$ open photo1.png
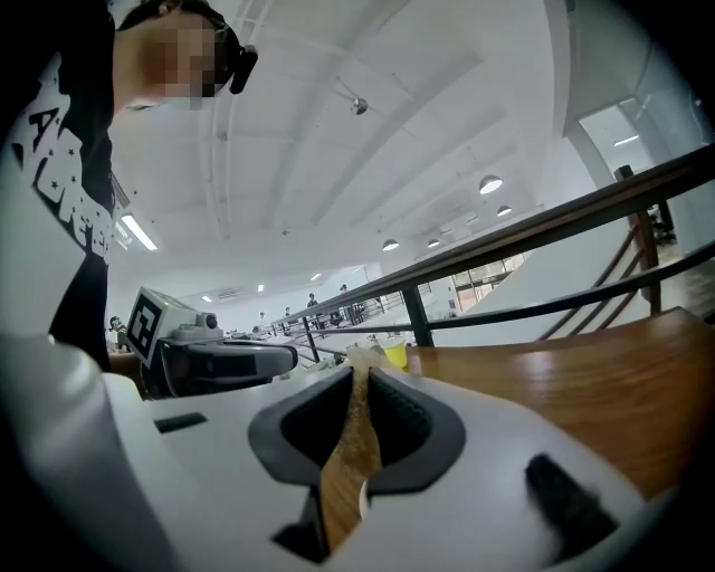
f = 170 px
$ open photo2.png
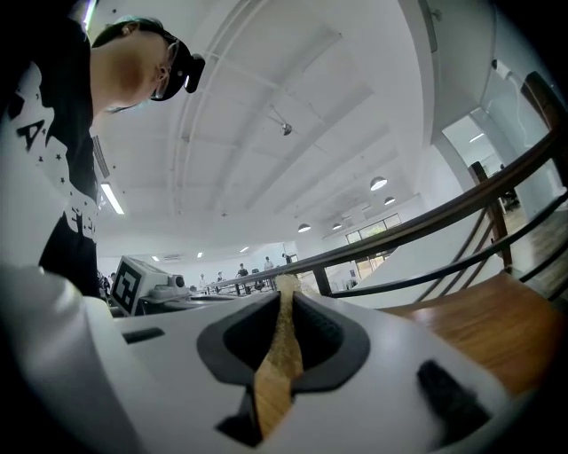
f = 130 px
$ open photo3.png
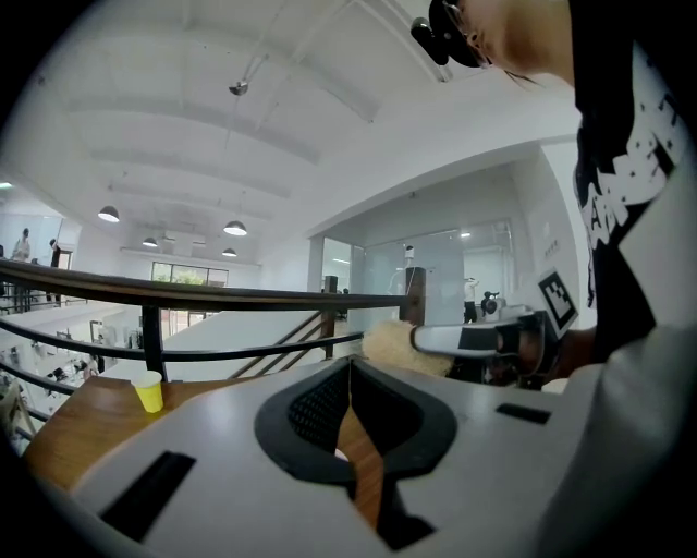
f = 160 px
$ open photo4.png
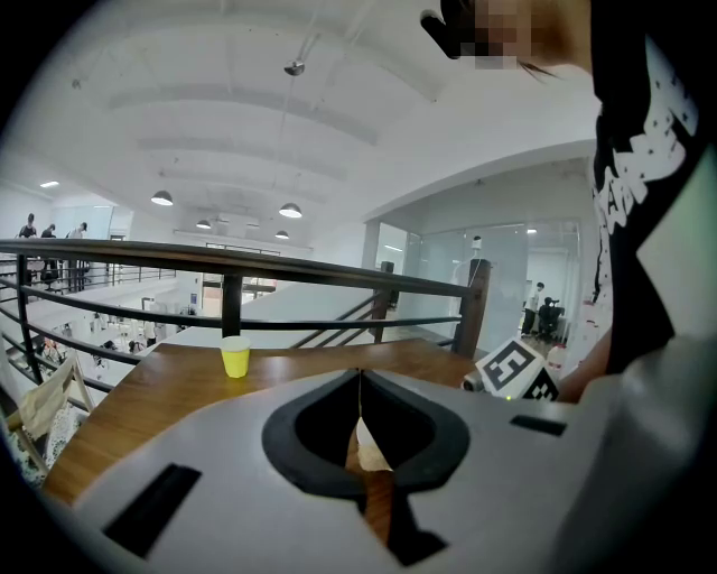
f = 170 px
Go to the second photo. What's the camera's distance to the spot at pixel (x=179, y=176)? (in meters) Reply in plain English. The spot at pixel (x=179, y=176) sits 2.51 metres from the camera.
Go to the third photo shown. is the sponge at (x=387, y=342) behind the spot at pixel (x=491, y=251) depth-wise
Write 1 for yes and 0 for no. 0
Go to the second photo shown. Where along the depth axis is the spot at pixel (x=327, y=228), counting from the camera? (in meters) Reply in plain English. The estimated depth of the spot at pixel (x=327, y=228) from the camera is 6.49 metres.
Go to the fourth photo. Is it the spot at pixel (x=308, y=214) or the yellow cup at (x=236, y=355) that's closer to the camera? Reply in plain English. The nearer to the camera, of the spot at pixel (x=308, y=214) and the yellow cup at (x=236, y=355), is the yellow cup at (x=236, y=355).
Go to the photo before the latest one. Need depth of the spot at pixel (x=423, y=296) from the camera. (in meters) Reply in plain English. From where the picture was taken, the spot at pixel (x=423, y=296) is about 1.41 metres away.
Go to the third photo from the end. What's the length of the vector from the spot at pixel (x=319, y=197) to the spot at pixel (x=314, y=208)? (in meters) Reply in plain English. The segment joining the spot at pixel (x=319, y=197) and the spot at pixel (x=314, y=208) has a length of 0.71 metres.
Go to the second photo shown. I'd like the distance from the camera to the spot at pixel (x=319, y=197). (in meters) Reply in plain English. Relative to the camera, the spot at pixel (x=319, y=197) sits at a depth of 5.43 metres.
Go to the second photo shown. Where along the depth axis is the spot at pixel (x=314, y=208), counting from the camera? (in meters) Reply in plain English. The camera sees the spot at pixel (x=314, y=208) at a depth of 6.00 metres.
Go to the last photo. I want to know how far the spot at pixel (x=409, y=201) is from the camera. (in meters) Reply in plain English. In camera coordinates, the spot at pixel (x=409, y=201) has a depth of 2.22 metres.
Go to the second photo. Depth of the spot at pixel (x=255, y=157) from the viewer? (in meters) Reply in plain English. The photo places the spot at pixel (x=255, y=157) at a depth of 3.12 metres.
